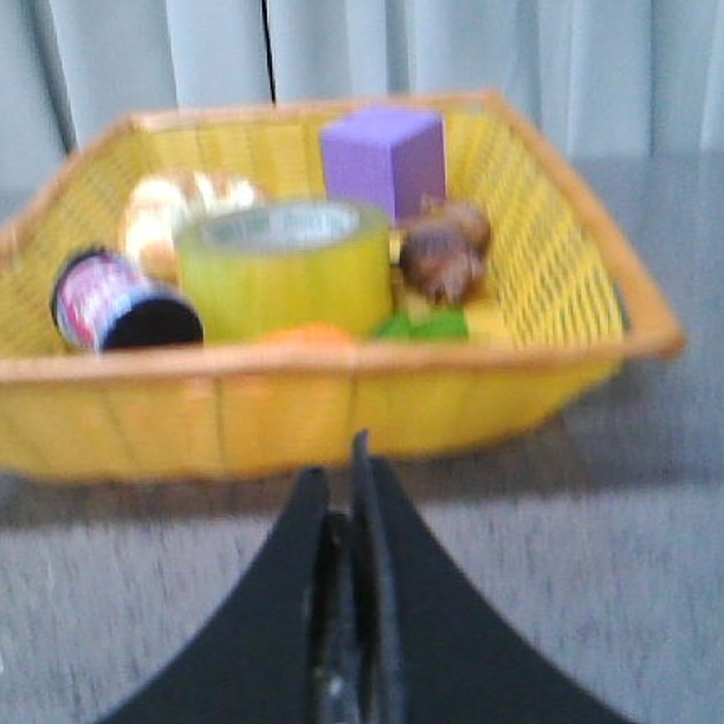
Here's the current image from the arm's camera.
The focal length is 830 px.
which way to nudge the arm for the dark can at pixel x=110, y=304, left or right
left
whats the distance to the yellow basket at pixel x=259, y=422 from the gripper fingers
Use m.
0.171
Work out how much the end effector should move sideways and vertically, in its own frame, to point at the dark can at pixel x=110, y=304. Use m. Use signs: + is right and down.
(-0.100, 0.056)
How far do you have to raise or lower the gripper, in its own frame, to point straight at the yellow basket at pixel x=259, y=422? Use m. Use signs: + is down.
0.068
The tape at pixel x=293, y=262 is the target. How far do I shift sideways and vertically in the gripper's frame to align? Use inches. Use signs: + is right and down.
(-0.9, 1.8)
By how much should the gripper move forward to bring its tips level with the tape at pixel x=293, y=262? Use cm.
26.0
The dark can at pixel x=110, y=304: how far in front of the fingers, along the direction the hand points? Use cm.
23.4
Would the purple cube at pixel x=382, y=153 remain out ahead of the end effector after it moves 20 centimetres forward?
Yep.
